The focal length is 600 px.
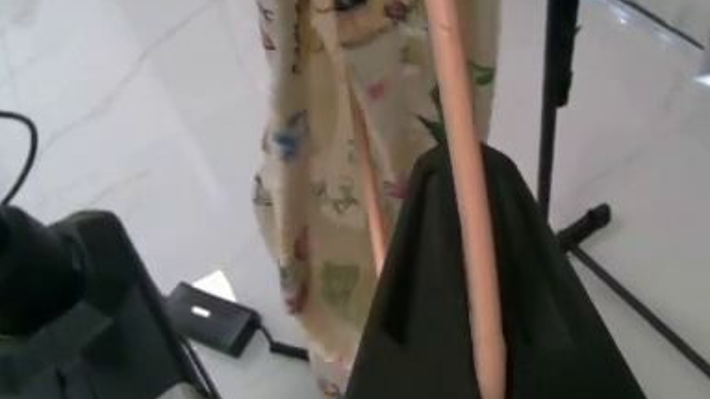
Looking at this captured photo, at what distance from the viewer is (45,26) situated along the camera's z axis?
2.233 meters

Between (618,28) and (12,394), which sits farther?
(618,28)

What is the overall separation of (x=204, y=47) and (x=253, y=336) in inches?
41.92

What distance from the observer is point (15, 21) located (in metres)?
2.301

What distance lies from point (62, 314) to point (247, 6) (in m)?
1.747

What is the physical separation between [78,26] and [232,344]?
1.495 metres

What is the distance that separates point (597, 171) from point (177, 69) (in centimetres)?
130.0

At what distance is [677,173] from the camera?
52.81 inches

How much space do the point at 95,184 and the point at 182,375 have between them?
1347 millimetres

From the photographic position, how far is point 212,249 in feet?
4.774

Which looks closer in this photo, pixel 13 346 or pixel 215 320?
pixel 13 346

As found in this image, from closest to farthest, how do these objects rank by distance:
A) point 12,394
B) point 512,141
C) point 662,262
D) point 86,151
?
1. point 12,394
2. point 662,262
3. point 512,141
4. point 86,151

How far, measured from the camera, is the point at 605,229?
129.1 centimetres

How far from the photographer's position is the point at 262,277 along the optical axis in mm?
1378

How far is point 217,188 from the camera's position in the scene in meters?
1.571

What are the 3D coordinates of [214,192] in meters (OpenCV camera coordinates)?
(-0.354, -0.020, 1.568)

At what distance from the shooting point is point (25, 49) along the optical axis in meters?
2.170

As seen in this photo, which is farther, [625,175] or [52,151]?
[52,151]

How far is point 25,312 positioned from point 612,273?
3.571ft

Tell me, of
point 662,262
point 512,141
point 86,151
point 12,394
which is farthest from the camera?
point 86,151

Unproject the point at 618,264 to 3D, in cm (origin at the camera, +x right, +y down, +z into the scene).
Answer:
(56.2, 13.9, 123.3)

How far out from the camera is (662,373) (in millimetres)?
1077

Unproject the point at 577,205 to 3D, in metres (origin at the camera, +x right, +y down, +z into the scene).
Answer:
(0.518, 0.014, 1.350)
